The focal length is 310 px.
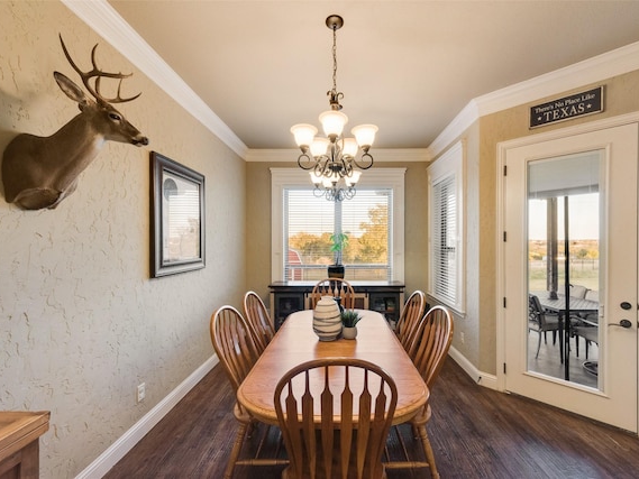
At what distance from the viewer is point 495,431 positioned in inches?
87.0

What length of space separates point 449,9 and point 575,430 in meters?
2.98

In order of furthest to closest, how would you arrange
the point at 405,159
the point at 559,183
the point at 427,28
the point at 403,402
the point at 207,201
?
the point at 405,159 → the point at 207,201 → the point at 559,183 → the point at 427,28 → the point at 403,402

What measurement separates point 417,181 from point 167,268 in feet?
11.6

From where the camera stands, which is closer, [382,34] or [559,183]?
[382,34]

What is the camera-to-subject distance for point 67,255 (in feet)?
5.37

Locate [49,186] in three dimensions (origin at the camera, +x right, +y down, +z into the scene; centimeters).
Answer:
(-118, -23, 139)

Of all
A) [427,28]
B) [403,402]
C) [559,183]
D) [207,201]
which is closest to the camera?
[403,402]

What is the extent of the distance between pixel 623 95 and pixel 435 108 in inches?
55.6

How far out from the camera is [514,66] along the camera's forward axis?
2346mm

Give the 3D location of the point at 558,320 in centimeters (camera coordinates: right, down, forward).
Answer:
(198, 67, 250)

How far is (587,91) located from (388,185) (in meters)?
2.46

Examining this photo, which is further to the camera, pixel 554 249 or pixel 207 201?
pixel 207 201

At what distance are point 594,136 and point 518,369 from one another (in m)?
2.00

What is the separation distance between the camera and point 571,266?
2429 mm

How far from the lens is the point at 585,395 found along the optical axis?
2.34 m

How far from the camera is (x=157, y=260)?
7.69ft

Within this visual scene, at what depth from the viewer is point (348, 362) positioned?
111 cm

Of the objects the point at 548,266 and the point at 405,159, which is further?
the point at 405,159

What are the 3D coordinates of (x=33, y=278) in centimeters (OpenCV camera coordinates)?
(-131, 18, 145)

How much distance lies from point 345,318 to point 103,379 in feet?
5.00

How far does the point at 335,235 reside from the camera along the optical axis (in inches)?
181

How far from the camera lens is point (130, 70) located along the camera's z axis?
6.93 feet
